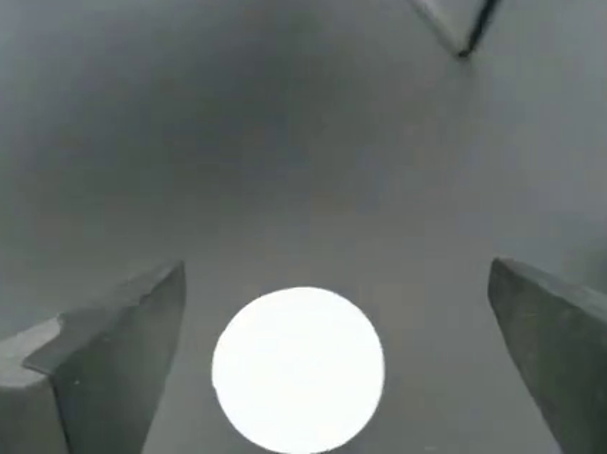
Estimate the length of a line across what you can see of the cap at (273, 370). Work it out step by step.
Physical span ≈ 4.9 cm
Opposite edges: (211, 370), (384, 370)
Span in pixels = 384 - 211 = 173 px
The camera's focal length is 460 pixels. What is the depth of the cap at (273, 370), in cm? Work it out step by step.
Depth = focal length * physical span / span in pixels = 460 * 4.9 / 173 = 13.0 cm
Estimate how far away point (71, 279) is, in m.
0.21
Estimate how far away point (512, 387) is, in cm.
18.6
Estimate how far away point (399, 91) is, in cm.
25.6
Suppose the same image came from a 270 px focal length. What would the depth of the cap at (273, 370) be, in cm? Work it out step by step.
Depth = focal length * physical span / span in pixels = 270 * 4.9 / 173 = 7.6 cm
